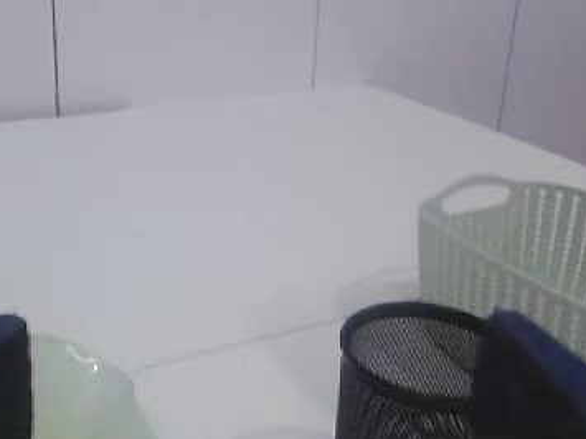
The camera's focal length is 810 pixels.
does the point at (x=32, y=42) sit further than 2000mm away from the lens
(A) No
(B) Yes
(A)
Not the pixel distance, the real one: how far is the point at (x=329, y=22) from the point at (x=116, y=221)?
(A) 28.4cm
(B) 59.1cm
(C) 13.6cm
(B)
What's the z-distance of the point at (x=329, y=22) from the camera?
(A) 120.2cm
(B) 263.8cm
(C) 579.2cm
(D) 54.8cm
(A)
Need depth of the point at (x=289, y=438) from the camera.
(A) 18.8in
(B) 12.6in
(A)
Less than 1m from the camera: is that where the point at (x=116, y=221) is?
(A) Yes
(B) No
(A)
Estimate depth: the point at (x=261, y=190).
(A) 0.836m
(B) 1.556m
(A)
